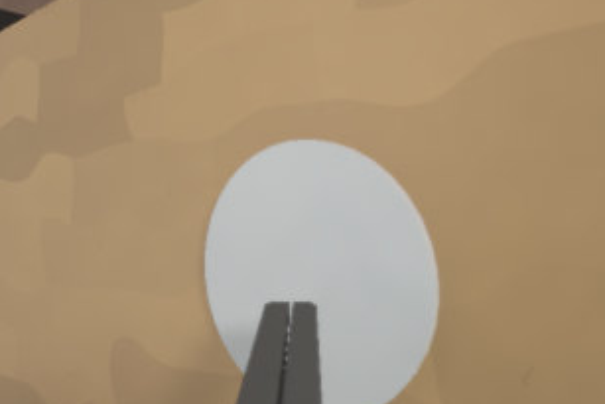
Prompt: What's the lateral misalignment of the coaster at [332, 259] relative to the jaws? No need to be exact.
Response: Right: 1cm

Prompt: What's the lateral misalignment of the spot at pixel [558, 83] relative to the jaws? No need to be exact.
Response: Right: 7cm

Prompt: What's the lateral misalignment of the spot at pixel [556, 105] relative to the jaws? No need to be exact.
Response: Right: 7cm

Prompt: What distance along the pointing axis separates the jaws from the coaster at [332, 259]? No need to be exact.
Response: 2cm

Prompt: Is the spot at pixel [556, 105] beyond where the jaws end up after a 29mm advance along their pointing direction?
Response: Nope

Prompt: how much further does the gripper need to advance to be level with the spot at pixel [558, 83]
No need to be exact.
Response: 2cm

